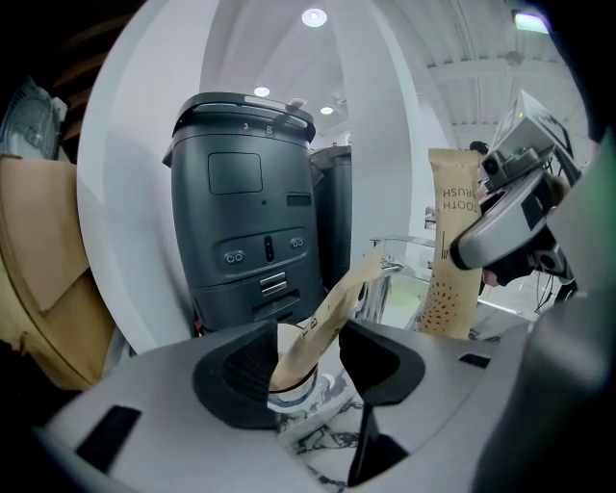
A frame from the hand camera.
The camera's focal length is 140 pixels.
Prompt: Locate a tall dark grey machine and estimate the distance from the camera (millimetres).
Response: (244, 203), 409 millimetres

Prompt: Where in the image do you see a kraft-paper toothbrush packet, and how far from the camera (in millimetres)?
Response: (332, 310), 77 millimetres

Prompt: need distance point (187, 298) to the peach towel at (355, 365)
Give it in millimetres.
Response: There isn't a peach towel in this view.

